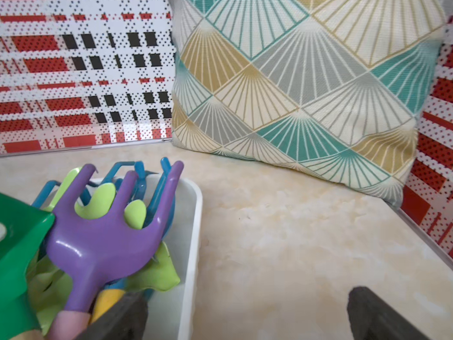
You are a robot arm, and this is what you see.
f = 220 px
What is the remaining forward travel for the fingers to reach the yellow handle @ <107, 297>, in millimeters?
30 millimeters

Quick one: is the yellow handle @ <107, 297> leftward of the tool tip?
yes

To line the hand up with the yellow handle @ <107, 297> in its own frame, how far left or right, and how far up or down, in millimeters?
left by 88 millimeters, down by 36 millimeters

